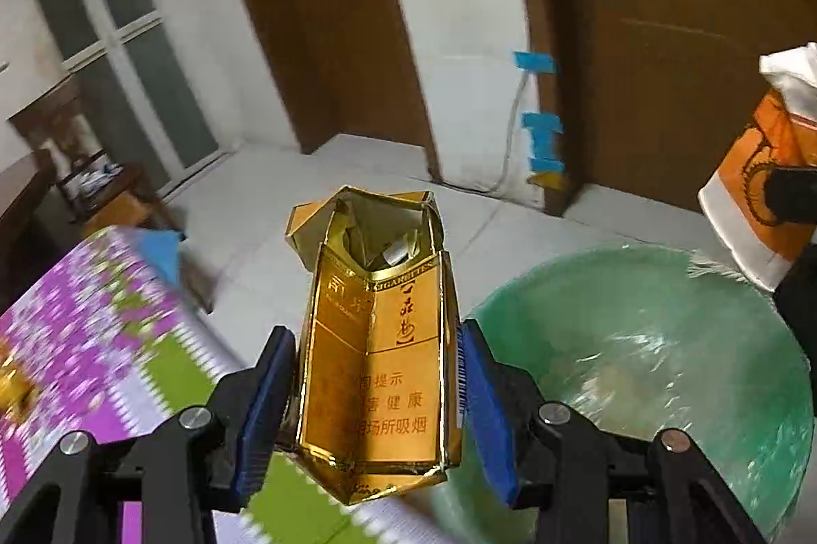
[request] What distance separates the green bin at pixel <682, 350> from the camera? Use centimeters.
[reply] 27
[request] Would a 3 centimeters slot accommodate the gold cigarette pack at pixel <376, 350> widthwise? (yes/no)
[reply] No.
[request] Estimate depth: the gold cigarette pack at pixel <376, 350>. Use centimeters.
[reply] 12
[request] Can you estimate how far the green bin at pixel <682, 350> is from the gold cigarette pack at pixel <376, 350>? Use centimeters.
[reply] 30
